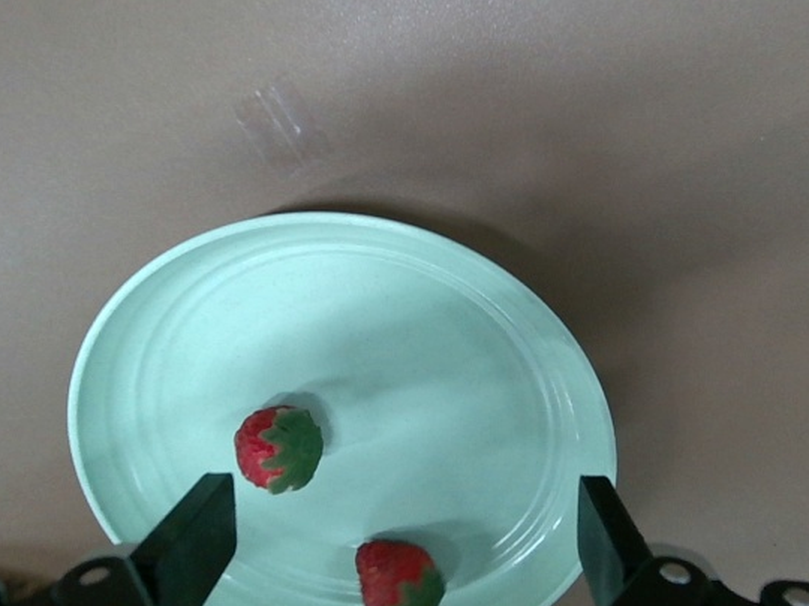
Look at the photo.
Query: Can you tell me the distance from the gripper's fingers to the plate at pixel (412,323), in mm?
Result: I'd put it at 60 mm.
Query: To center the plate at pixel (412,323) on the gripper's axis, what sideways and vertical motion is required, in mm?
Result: It's 1 mm to the left and 38 mm up.
